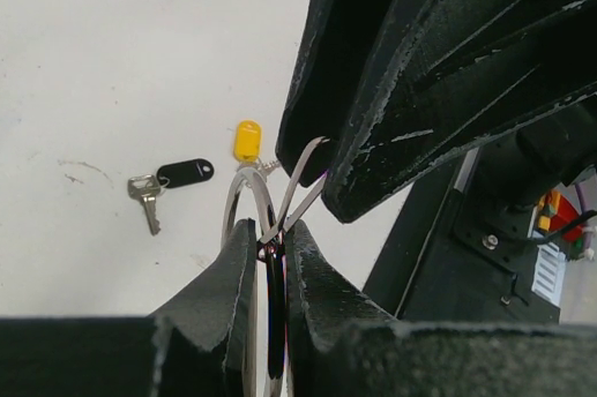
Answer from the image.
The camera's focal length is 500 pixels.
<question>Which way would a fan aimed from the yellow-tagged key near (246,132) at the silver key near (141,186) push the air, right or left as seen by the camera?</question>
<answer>left</answer>
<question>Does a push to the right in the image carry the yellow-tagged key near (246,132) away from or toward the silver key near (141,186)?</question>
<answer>away from</answer>
